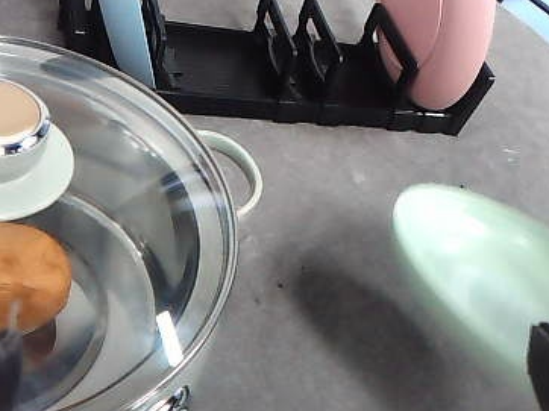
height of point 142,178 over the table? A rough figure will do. It's 10 cm up.
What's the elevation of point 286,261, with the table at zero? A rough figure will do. It's 0 cm up.
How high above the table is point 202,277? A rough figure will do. It's 13 cm up.
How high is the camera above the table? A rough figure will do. The camera is at 41 cm.
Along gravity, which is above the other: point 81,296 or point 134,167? Point 134,167 is higher.
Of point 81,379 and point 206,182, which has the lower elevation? It's point 81,379.
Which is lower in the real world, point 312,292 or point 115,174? It's point 312,292.
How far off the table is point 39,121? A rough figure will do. It's 19 cm up.
